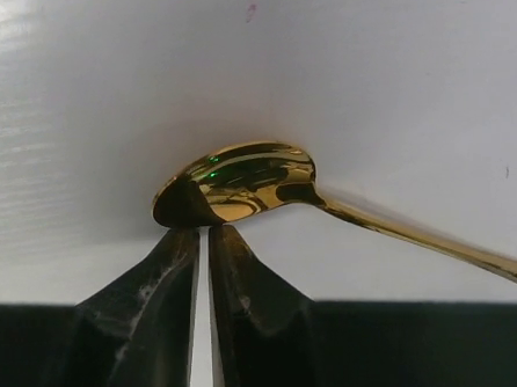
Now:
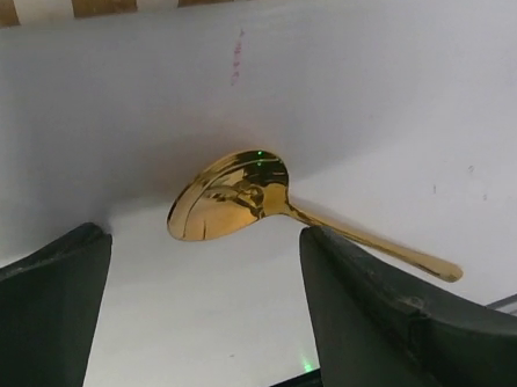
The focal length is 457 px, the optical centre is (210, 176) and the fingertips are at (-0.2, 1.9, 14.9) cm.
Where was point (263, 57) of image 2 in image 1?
out of view
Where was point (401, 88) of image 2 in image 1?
[466, 41]
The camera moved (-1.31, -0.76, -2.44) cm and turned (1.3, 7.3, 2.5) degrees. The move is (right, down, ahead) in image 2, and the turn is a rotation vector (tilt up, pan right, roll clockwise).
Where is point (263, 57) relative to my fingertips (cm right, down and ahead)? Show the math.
Match in image 1: out of view, so can't triangulate
Estimated depth ~ 13.1 cm
Right of the camera = (x - centre x) * depth / focal length = (263 - 210) * 13.1 / 457 = 1.5 cm
Down from the camera = (y - centre y) * depth / focal length = (57 - 176) * 13.1 / 457 = -3.4 cm
From the fingertips = (right, down, depth) - fingertips = (1.5, -3.4, 13.1) - (-0.2, 1.9, 14.9) = (1.7, -5.3, -1.8) cm
Between the fingers? no
